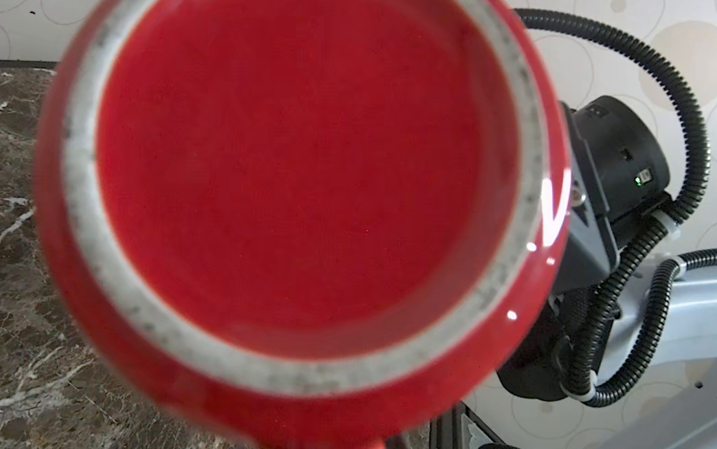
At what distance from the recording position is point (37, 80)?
1.848ft

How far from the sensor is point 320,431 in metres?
0.066

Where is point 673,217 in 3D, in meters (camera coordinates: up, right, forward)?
(0.005, 0.164, 0.251)

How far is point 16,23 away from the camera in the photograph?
552 mm

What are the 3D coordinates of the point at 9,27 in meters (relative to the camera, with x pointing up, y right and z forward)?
(0.236, -0.447, 0.549)

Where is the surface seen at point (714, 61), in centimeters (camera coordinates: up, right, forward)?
(19.5, 44.8, 59.4)

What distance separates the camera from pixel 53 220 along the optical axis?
65mm

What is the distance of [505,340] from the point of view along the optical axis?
7.2 centimetres

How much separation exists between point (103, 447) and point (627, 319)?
363 mm

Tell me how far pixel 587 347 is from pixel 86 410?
1.138 feet

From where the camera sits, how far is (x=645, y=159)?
23.2 cm

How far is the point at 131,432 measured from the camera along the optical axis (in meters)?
0.363

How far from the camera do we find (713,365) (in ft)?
1.305

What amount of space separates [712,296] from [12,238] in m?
0.529

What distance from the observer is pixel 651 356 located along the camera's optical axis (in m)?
0.286
